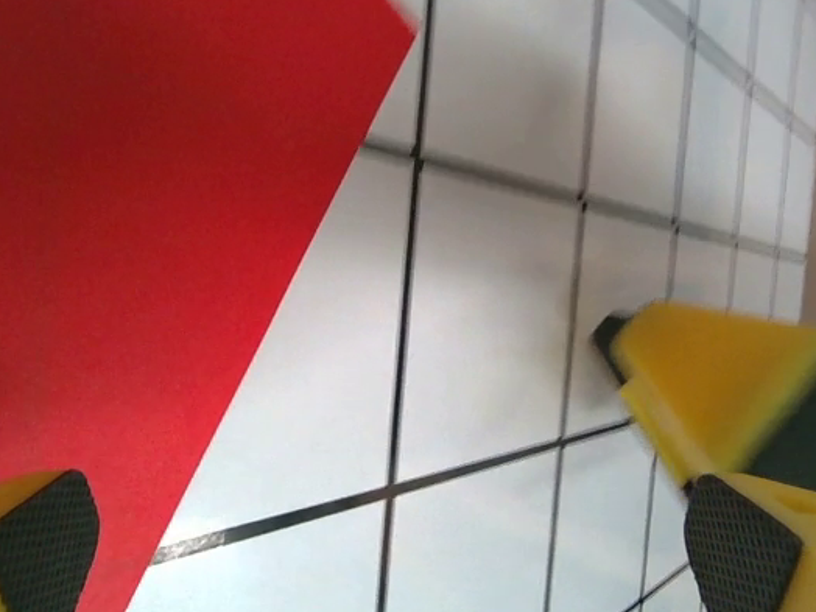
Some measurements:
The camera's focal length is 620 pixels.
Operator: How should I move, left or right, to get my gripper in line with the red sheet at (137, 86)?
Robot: left
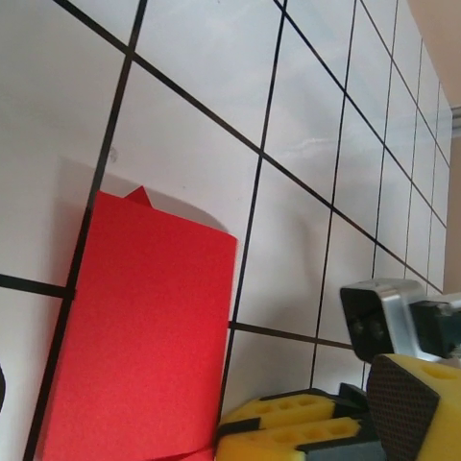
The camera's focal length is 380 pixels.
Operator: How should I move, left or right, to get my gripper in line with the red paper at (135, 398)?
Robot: left
